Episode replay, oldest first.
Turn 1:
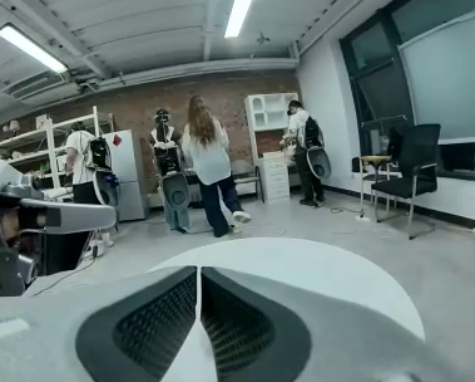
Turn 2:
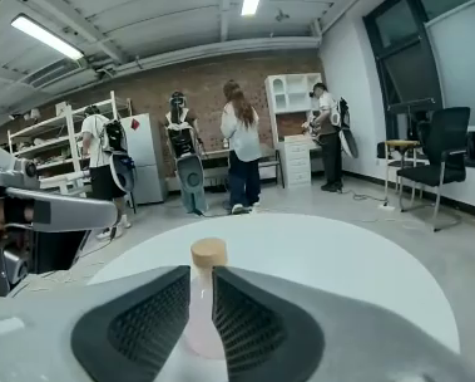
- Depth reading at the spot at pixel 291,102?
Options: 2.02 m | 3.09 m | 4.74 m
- 3.09 m
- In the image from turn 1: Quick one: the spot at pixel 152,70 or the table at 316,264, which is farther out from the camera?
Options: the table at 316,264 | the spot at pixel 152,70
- the spot at pixel 152,70
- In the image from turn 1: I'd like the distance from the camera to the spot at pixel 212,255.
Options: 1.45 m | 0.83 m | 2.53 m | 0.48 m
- 0.48 m
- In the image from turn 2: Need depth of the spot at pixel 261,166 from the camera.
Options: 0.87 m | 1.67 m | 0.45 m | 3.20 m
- 3.20 m
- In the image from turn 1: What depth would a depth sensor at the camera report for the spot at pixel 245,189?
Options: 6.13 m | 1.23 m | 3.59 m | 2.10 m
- 3.59 m
